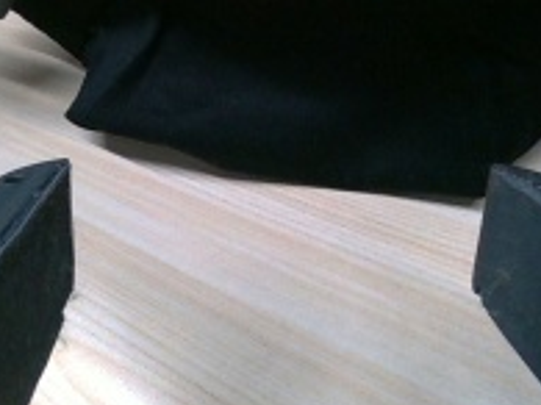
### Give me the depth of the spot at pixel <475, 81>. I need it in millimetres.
187 millimetres

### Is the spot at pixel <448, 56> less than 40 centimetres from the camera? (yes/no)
Yes

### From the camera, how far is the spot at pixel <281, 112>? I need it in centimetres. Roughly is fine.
20 centimetres

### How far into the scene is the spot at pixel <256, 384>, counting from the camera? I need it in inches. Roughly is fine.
6 inches

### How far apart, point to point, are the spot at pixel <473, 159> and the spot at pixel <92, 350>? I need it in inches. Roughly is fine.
5 inches

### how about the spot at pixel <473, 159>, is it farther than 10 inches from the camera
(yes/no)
No

